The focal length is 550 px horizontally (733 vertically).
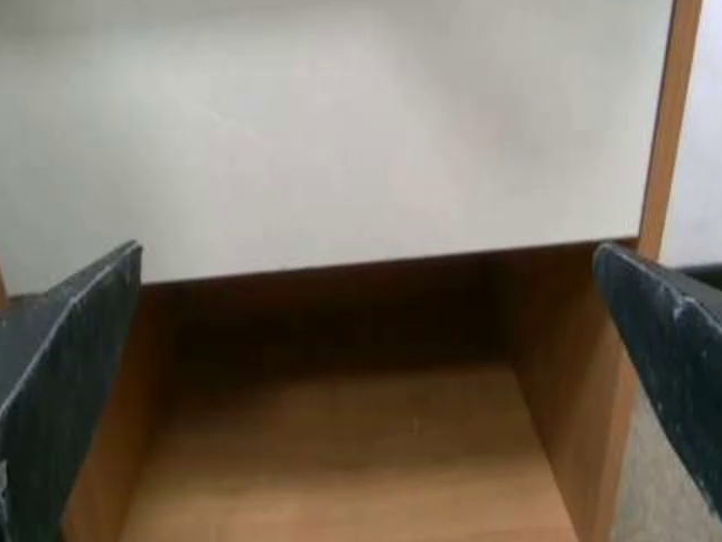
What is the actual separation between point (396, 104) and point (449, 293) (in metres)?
0.412

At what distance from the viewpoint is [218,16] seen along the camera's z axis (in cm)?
24.6

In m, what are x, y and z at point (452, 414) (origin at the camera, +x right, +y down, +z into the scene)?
(0.086, 0.102, 0.533)

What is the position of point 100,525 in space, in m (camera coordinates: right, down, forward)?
(-0.205, 0.150, 0.418)

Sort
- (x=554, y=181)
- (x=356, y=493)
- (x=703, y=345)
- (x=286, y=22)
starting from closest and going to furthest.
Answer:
(x=703, y=345)
(x=286, y=22)
(x=554, y=181)
(x=356, y=493)

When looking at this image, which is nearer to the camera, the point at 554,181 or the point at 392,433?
the point at 554,181

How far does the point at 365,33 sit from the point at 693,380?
19.3cm

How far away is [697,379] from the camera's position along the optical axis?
0.095 metres

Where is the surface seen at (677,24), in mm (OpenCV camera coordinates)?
(147, -87, 264)

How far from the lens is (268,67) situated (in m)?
0.257

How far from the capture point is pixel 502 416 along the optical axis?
531 mm

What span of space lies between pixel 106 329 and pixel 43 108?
201 mm

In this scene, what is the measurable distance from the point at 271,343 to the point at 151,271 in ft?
1.078

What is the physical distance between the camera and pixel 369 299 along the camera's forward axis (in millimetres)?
663

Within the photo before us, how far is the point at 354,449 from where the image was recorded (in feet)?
1.667

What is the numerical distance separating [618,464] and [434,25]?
25.8 centimetres

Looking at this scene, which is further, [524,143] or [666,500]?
[666,500]

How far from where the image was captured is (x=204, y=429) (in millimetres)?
531

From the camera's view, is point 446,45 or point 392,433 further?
point 392,433

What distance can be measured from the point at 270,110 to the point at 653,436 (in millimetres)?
524

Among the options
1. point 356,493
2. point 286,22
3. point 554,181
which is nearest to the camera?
point 286,22

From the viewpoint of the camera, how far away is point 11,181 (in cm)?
27.1

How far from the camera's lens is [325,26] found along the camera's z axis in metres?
0.252
